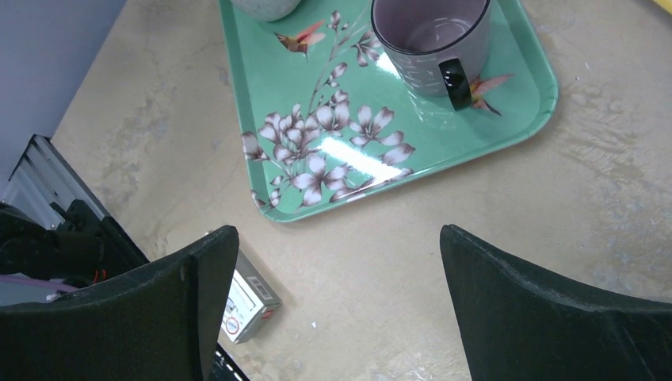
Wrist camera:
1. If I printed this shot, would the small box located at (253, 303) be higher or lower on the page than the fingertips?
The small box located at (253, 303) is lower in the shot.
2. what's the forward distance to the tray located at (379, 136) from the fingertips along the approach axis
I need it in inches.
Roughly 7.1 inches.
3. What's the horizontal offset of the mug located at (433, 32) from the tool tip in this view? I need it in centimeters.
Approximately 9.1 centimeters right.
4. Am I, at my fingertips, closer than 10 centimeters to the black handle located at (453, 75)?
no
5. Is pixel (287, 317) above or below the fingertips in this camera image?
Pixel (287, 317) appears below the fingertips in the camera image.
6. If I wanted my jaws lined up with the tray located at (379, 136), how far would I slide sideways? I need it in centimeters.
Close to 3.9 centimeters right.
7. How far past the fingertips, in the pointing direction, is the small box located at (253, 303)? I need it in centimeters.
4.8 centimeters more.
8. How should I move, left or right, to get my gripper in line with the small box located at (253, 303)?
The small box located at (253, 303)? left.
